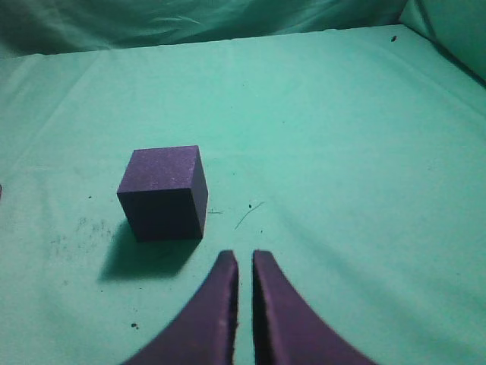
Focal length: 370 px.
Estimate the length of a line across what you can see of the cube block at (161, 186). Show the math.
True size ~ 7.7 cm
Edge pixels: (159, 148), (165, 241)
Apparent size = sqrt((165 - 159)**2 + (241 - 148)**2) = 93 px
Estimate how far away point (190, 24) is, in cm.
70.2
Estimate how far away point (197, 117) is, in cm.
46.9
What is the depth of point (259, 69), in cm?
56.4
